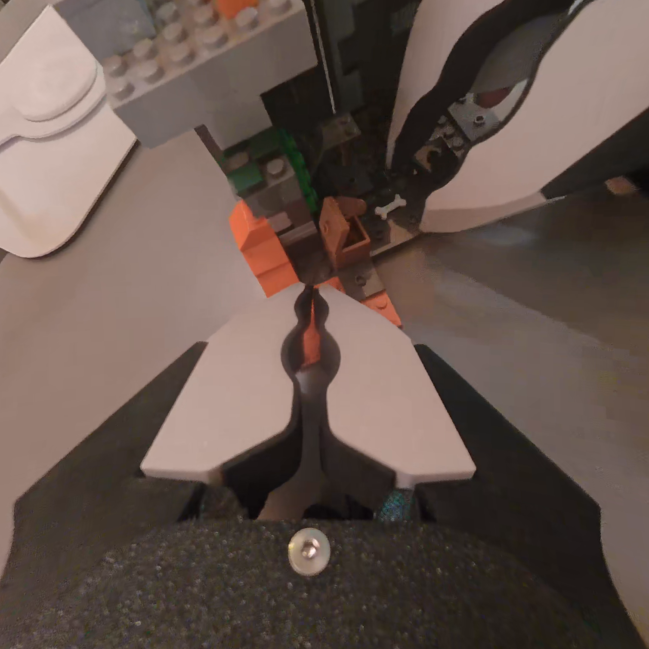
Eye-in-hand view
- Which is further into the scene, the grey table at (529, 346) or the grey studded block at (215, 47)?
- The grey table
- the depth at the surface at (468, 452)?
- Around 7 centimeters
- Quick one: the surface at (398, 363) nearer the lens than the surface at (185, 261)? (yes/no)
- Yes
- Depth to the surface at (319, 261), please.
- Around 16 centimeters
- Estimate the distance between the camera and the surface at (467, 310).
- Around 14 centimeters
